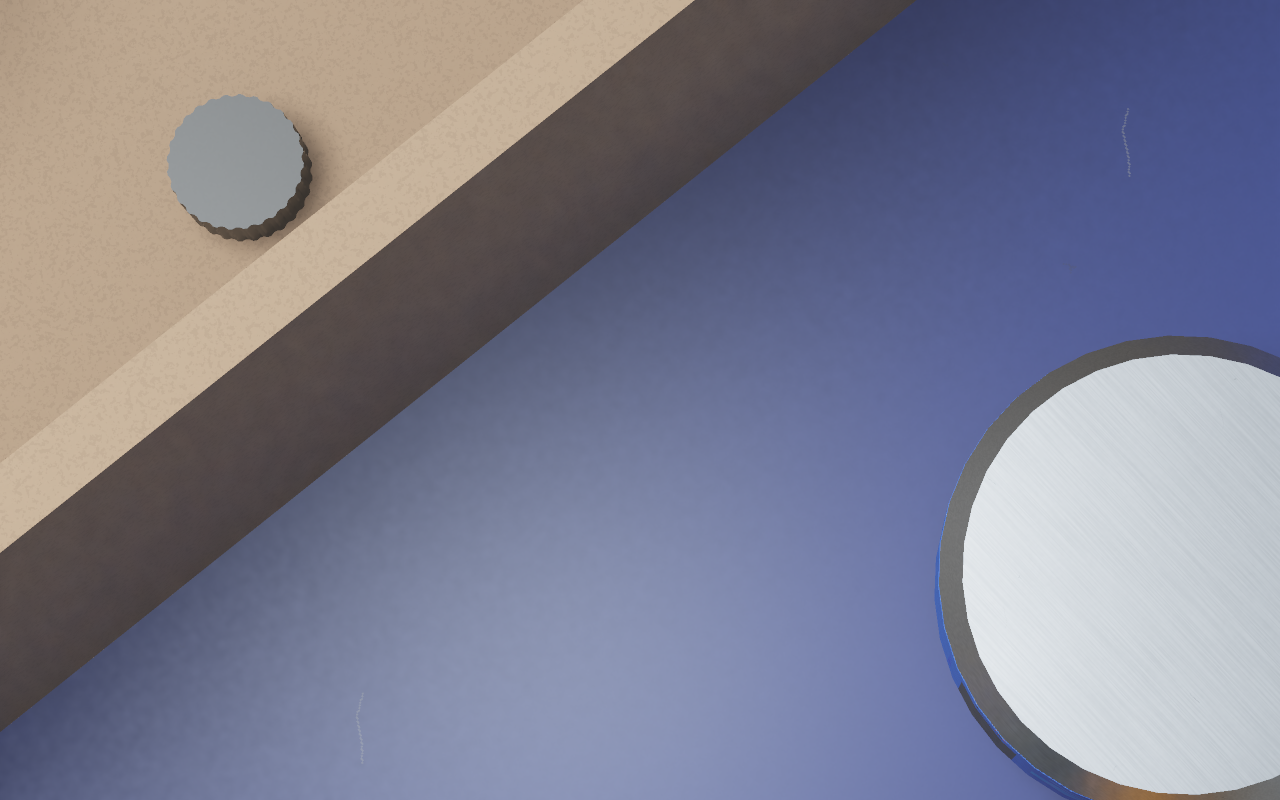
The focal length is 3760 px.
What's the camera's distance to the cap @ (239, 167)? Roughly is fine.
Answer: 69 cm
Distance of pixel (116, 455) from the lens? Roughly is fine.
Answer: 58 cm
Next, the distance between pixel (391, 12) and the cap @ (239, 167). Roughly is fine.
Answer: 4 cm
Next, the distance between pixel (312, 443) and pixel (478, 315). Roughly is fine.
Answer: 4 cm
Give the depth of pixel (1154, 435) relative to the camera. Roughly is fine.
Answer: 66 cm
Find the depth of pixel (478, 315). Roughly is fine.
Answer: 68 cm
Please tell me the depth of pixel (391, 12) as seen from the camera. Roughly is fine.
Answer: 71 cm
